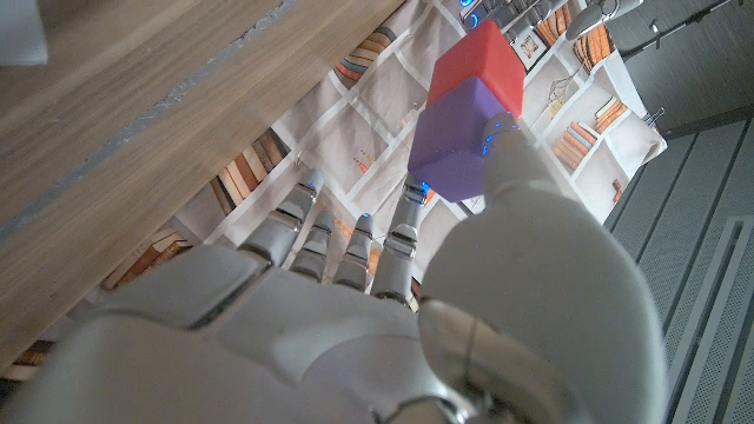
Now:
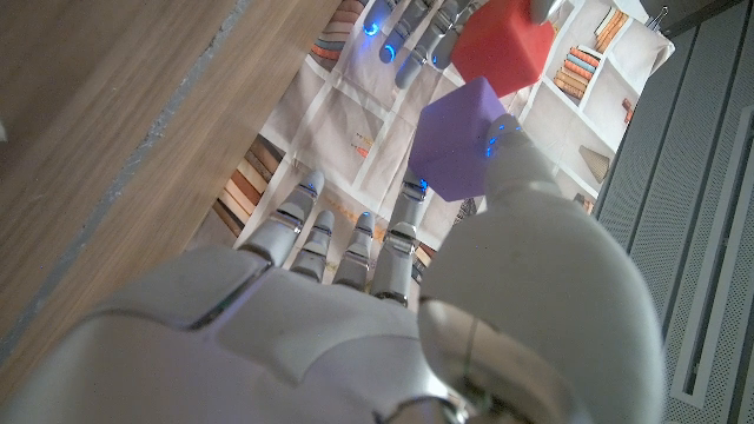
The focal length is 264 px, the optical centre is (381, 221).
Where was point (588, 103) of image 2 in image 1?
[581, 174]
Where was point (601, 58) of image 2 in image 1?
[598, 138]
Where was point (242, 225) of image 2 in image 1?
[233, 206]
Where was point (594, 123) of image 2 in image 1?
[584, 194]
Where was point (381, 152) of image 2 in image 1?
[380, 171]
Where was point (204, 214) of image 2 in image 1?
[200, 186]
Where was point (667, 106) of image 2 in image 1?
[660, 199]
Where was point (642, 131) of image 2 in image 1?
[634, 216]
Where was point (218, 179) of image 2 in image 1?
[222, 157]
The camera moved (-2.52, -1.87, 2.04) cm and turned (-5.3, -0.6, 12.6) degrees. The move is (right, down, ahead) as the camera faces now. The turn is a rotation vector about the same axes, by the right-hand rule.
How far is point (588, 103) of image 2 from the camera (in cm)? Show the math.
In image 1: (581, 174)
Lens distortion: small, but non-square pixels can throw off triangulation
Depth ≈ 72.1 cm
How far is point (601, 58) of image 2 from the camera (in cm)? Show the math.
In image 1: (598, 138)
Lens distortion: small, but non-square pixels can throw off triangulation
Depth ≈ 72.3 cm
